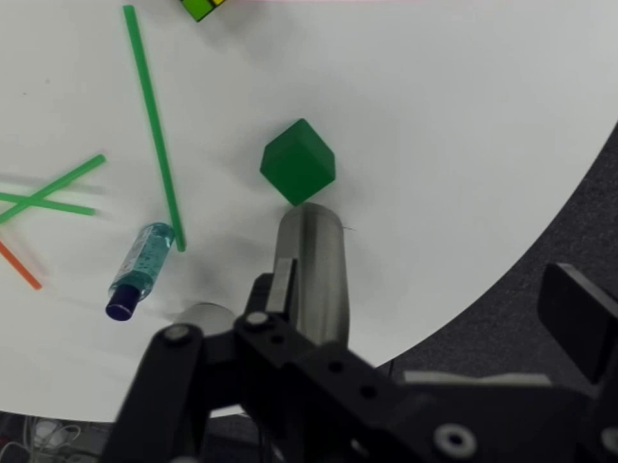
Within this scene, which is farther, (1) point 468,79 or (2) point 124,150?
(2) point 124,150

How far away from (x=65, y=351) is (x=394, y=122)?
536 millimetres

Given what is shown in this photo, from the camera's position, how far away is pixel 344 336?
0.35 meters

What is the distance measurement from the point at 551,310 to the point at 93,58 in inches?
16.76

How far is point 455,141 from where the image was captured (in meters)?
0.46

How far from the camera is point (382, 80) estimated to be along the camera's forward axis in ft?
1.41

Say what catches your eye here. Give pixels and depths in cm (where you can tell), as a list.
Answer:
- cup (205, 317)
- bottle (328, 277): 39.6 cm

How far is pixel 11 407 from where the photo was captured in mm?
741

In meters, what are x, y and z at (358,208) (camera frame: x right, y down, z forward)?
(0.055, -0.025, 0.509)

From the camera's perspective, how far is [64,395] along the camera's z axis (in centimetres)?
71.9

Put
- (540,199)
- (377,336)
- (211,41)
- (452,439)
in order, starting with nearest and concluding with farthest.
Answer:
(452,439) < (211,41) < (540,199) < (377,336)

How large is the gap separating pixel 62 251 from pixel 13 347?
205 millimetres

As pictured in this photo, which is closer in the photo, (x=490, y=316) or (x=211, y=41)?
(x=211, y=41)

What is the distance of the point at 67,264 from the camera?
1.855 ft

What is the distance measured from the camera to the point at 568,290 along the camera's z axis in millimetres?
144

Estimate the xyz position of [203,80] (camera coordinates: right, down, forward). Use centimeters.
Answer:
(-9.6, -13.9, 43.5)

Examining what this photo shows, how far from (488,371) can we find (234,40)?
178.1 cm

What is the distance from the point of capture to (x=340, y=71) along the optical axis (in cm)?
42.6
